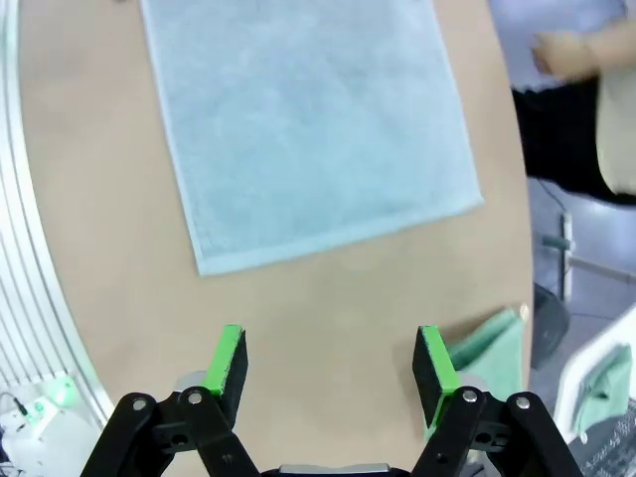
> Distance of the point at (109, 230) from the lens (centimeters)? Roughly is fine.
Roughly 32 cm.
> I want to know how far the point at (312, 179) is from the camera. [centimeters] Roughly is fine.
Roughly 37 cm.
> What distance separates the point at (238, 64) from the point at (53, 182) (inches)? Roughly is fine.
Roughly 9 in.
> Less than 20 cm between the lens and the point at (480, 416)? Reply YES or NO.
YES.
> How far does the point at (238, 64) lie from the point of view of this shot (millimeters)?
Roughly 328 mm.
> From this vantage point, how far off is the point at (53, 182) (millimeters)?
Roughly 298 mm.
